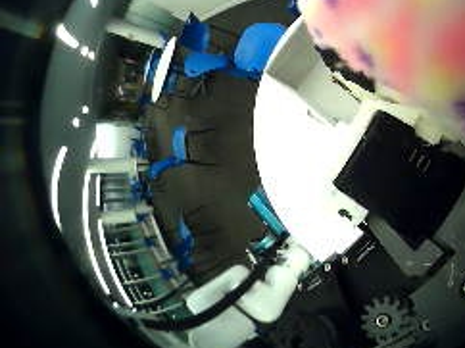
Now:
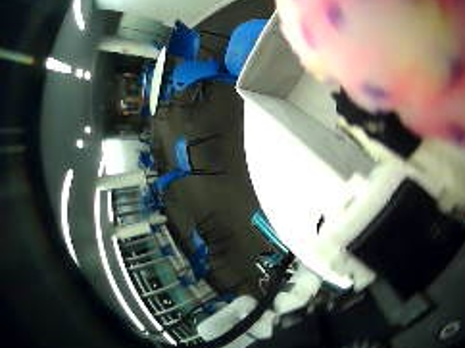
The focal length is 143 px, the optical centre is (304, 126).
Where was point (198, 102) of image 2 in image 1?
[200, 95]
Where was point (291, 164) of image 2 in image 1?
[294, 143]
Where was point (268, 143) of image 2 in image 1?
[276, 125]
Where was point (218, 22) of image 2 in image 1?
[228, 19]
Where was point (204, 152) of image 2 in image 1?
[202, 143]
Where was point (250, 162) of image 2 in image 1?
[258, 142]
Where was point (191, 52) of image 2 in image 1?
[201, 45]
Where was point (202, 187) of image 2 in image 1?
[194, 179]
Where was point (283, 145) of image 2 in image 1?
[289, 127]
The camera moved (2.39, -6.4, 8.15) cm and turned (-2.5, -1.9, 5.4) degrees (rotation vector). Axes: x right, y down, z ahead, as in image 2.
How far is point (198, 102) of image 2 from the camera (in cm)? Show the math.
In image 1: (200, 95)
Lens distortion: too large to triangulate
Depth by eye ~ 219.1 cm
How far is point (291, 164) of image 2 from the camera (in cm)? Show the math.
In image 1: (294, 143)
Lens distortion: small
Corrected for the turn = (294, 143) rotated by (2.5, 1.9, -5.4) degrees = (300, 137)
Parallax in y = 137 - 164 = -27 px
Pixels from centre = 137 - 126 = 11 px
Depth = (focal length * move down - pixels from centre * move ahead) / parallax = (143 * (-6.4) - 11 * 8.15) / (-27) = (-915.2 - 89.65) / (-27) = -1004.85 / (-27) = 37.2 cm
